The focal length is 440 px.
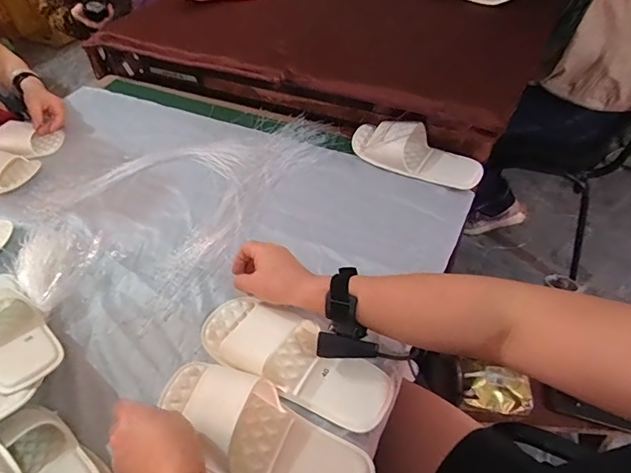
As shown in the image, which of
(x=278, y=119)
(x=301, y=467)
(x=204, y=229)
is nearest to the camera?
(x=301, y=467)

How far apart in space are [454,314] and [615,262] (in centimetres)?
132.0

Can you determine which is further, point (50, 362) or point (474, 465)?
point (474, 465)

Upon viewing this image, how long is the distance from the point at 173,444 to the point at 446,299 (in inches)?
11.35

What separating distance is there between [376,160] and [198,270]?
370 mm

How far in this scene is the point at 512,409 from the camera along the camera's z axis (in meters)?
0.859

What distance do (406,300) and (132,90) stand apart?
905 millimetres

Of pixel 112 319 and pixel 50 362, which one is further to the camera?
pixel 112 319

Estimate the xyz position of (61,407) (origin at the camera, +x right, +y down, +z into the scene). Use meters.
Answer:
(-0.317, 0.214, 0.533)

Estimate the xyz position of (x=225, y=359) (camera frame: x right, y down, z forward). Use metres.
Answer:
(-0.114, 0.155, 0.547)

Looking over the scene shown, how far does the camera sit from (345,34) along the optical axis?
1360 millimetres

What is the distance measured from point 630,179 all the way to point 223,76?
1.546 m

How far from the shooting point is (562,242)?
63.90 inches

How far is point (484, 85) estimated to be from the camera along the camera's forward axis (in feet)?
4.853

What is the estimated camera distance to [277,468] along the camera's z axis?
467 mm

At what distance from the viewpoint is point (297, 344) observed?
0.559 metres

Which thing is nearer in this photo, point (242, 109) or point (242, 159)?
point (242, 159)

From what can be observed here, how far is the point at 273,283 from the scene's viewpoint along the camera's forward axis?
52.3 centimetres

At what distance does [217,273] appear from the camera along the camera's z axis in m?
0.658

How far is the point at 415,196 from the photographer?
29.32 inches

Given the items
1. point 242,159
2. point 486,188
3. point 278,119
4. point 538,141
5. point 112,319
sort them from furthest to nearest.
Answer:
point 486,188 → point 538,141 → point 278,119 → point 242,159 → point 112,319

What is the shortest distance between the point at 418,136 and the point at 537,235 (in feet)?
3.456

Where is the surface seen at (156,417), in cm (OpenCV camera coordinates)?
(-15.4, 17.5, 41.6)
